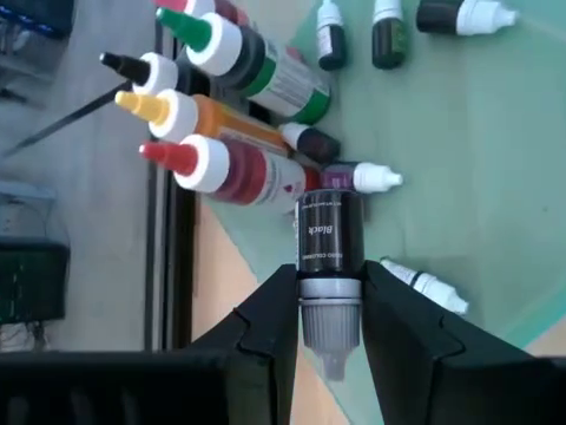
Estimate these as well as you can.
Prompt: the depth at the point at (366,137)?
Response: 23.5 centimeters

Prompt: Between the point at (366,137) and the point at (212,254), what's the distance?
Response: 15.7 centimeters

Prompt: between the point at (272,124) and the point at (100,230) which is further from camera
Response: The point at (100,230)

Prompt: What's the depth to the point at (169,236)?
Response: 32.4 centimeters

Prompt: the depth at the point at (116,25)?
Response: 228.7 centimeters

